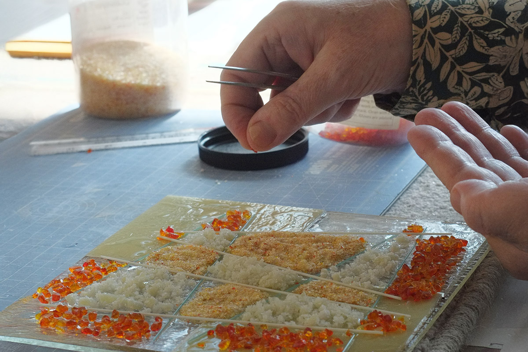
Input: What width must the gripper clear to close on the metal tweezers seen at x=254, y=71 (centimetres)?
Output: Approx. 1.2 cm
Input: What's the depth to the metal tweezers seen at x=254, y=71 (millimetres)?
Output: Approx. 620 mm
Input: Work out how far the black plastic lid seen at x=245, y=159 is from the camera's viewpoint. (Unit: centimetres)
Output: Approx. 75.4 cm
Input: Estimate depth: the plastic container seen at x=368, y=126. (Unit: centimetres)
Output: Approx. 80.2 cm
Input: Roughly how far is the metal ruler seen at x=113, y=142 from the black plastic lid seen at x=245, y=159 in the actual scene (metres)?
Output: Approx. 0.150 m
